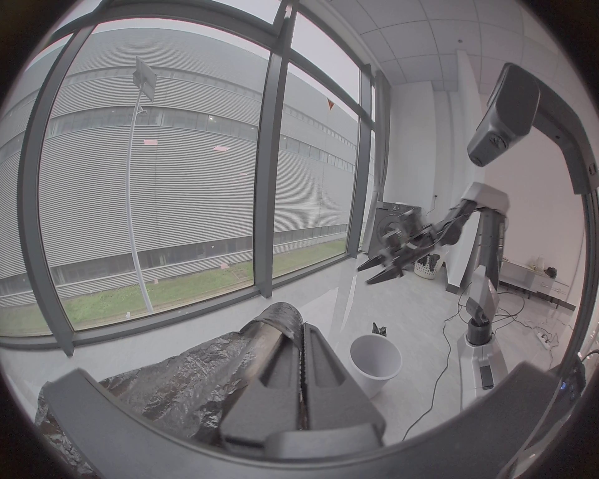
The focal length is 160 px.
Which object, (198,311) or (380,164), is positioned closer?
(198,311)

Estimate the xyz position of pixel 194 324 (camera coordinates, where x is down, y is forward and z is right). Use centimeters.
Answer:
(52.2, 82.1, -64.7)

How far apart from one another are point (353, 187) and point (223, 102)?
67.37 inches

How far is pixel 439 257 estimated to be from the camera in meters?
1.542

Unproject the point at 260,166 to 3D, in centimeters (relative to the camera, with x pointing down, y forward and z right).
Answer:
(-50.6, 102.4, -26.2)

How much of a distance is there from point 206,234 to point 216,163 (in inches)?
17.49

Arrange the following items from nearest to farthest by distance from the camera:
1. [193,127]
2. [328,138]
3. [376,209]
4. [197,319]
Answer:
[193,127]
[197,319]
[328,138]
[376,209]

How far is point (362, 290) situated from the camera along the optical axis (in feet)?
4.631

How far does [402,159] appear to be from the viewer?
186.8 centimetres

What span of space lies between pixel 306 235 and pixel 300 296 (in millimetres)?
595

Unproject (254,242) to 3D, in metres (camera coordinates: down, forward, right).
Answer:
(0.013, 1.173, -0.334)

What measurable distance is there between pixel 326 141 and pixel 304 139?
0.322m

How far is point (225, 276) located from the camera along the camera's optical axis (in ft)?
3.619

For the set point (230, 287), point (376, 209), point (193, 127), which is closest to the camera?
point (193, 127)

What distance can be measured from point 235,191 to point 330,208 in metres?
1.077

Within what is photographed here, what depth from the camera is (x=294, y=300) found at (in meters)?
1.217

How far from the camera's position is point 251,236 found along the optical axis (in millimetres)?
1180

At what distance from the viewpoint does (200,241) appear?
0.925m

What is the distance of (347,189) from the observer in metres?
1.922

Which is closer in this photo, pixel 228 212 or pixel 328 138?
pixel 228 212

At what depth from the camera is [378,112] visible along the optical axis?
167.6cm

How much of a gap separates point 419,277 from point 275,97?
7.661 ft

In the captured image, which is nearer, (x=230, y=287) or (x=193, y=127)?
(x=193, y=127)
